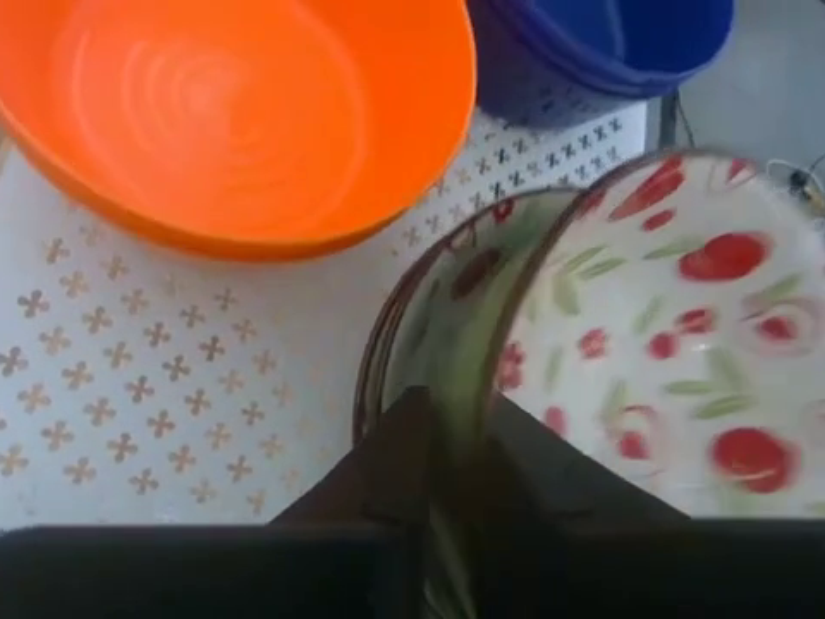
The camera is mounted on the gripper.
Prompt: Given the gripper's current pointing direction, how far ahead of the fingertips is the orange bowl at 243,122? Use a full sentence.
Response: Counting only the direction the gripper points, the orange bowl at 243,122 is ahead of the jaw tips by 2.9 inches.

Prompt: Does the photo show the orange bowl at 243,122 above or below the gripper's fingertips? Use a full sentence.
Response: The orange bowl at 243,122 appears above the gripper's fingertips in the photo.

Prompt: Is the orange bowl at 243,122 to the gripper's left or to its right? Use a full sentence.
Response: In the photo, the orange bowl at 243,122 is found to the left of the gripper.

